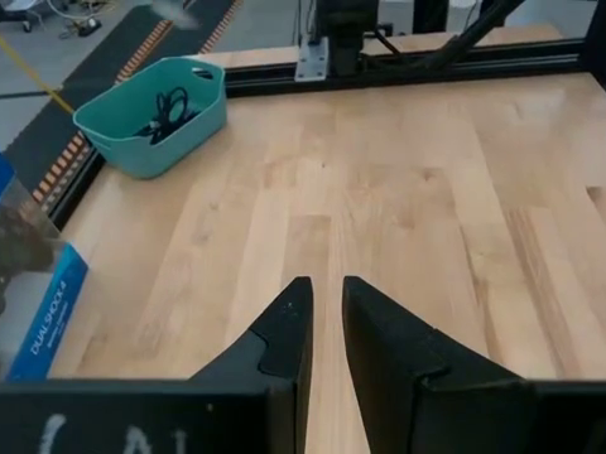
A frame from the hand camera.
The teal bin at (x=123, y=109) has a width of 21.7 centimetres.
